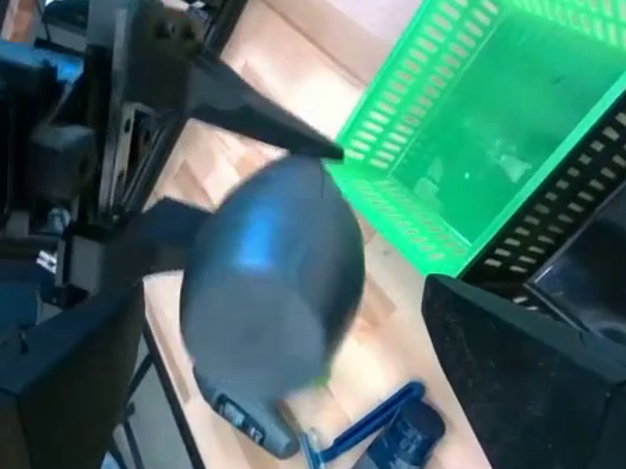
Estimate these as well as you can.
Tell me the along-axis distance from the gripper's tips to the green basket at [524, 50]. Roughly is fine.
18 centimeters.

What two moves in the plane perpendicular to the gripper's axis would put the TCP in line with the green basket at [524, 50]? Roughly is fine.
Right: 15 centimeters and up: 6 centimeters.

